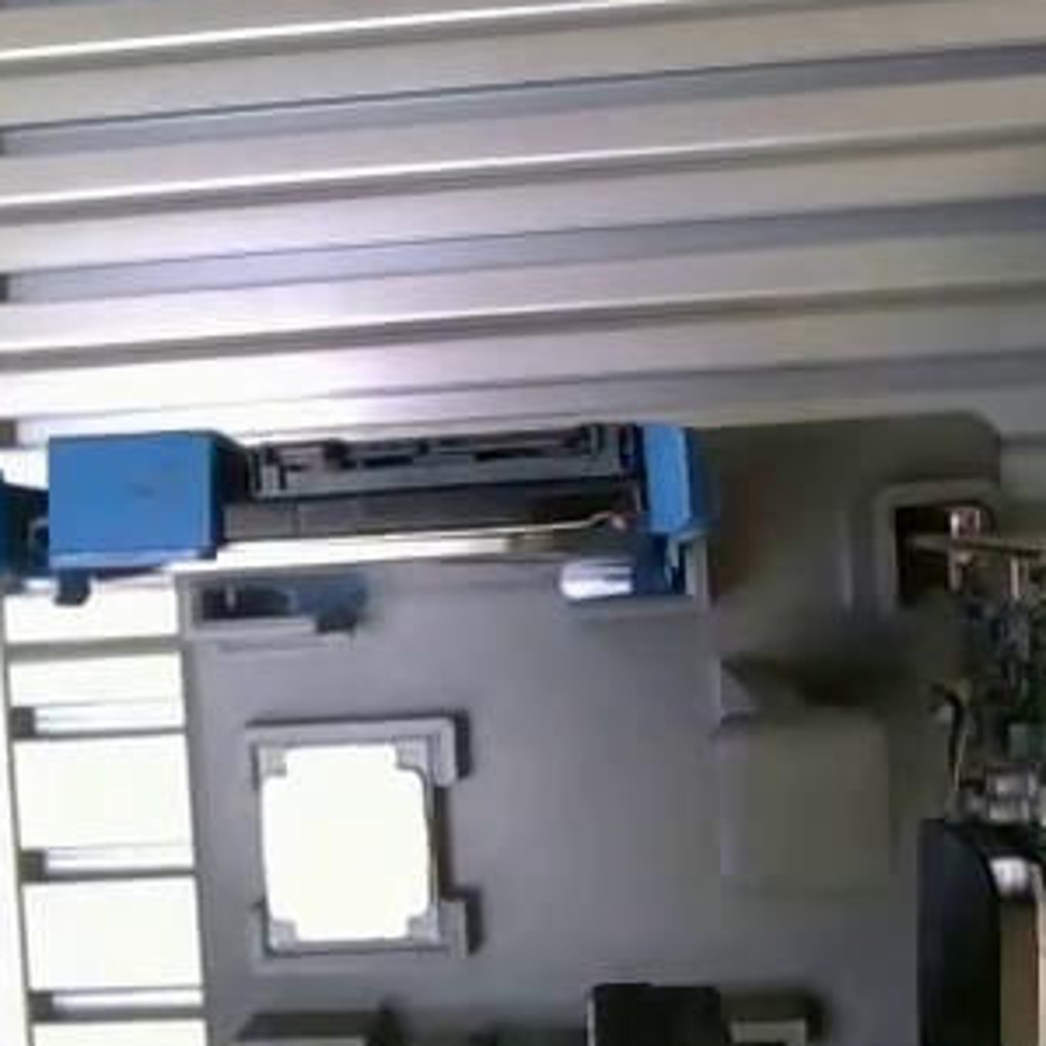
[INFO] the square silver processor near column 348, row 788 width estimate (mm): 46
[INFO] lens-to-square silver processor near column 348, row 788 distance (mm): 355
